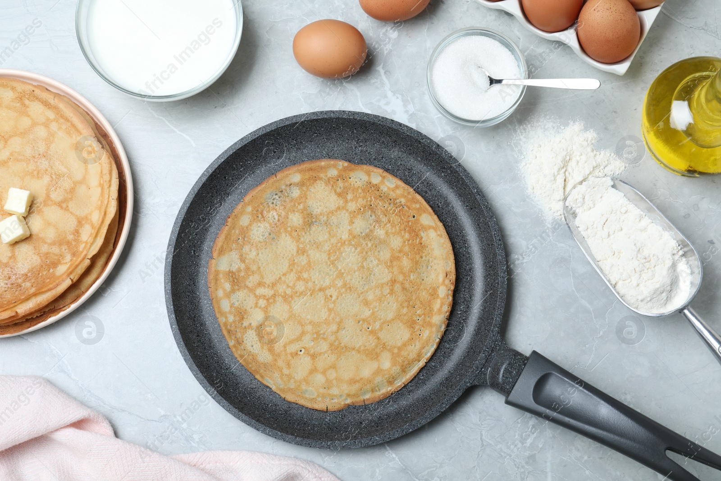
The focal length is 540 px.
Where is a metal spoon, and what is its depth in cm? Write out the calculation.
Position in the image: (546, 81)
Edge pixels: (480, 70), (600, 84)
Apparent size = √((600 − 480)² + (84 − 70)²) = 121 px
True size ≈ 8.6 cm
Distance from the camera = focal length × true size ÷ apparent size = 540 × 8.6 ÷ 121 = 38.4 cm
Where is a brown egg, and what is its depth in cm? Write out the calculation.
Position in the image: (330, 49)
Edge pixels: (293, 45), (367, 52)
Apparent size = √((367 − 293)² + (52 − 45)²) = 74 px
True size ≈ 5.5 cm
Distance from the camera = focal length × true size ÷ apparent size = 540 × 5.5 ÷ 74 = 40.1 cm
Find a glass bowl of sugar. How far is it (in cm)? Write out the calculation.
Position in the image: (470, 79)
Edge pixels: (464, 124), (486, 28)
Apparent size = √((486 − 464)² + (124 − 28)²) = 98 px
True size ≈ 7.4 cm
Distance from the camera = focal length × true size ÷ apparent size = 540 × 7.4 ÷ 98 = 40.8 cm
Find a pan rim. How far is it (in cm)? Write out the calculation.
Position in the image: (449, 396)
Edge pixels: (178, 211), (495, 347)
Apparent size = √((495 − 178)² + (347 − 211)²) = 345 px
True size ≈ 25.2 cm
Distance from the camera = focal length × true size ÷ apparent size = 540 × 25.2 ÷ 345 = 39.4 cm
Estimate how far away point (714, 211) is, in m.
0.414
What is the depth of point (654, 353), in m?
0.412
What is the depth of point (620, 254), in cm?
39.2
